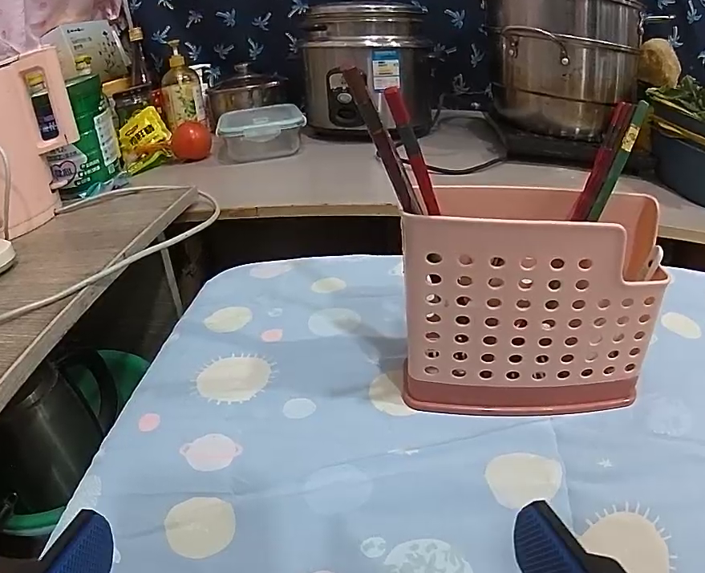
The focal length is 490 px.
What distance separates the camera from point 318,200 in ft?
2.052

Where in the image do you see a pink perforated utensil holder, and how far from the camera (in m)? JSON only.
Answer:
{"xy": [528, 317], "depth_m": 0.299}

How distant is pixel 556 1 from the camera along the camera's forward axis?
63.1cm

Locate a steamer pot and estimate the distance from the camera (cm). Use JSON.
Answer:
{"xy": [564, 44], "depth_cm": 65.1}

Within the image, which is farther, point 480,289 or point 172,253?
point 172,253

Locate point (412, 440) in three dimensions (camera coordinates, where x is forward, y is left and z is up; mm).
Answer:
(318, -41, -102)

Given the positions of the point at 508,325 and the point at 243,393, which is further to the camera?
the point at 243,393

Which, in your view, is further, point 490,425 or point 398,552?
point 490,425

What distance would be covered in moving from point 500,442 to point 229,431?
0.190 meters

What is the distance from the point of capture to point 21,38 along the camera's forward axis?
2.379 feet

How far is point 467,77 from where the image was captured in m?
1.075

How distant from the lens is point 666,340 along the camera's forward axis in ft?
1.296

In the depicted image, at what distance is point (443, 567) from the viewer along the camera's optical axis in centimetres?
23.3

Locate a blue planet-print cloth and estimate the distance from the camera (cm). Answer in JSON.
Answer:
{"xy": [387, 501], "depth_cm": 27.5}

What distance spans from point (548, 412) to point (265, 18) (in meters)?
1.070

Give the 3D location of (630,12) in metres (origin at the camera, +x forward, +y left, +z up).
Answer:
(0.619, -0.452, 0.461)

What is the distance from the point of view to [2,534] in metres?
0.402

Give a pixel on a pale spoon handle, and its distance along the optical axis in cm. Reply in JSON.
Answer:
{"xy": [654, 259], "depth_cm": 30.0}

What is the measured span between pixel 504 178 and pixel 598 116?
9.09 inches

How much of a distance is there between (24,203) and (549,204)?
24.40 inches

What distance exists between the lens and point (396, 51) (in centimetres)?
79.2

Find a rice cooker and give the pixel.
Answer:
(363, 64)
